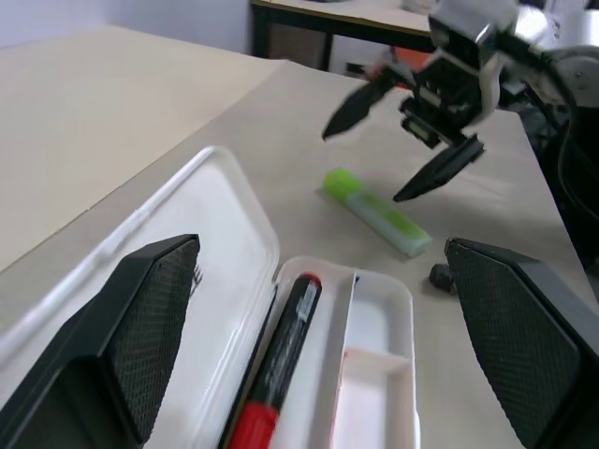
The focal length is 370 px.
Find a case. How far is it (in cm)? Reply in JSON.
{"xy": [352, 390], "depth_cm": 19.5}
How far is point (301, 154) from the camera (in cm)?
39.2
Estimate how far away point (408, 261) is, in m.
0.28
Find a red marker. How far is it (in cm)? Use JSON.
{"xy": [255, 429], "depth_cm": 16.1}
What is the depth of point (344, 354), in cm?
20.6
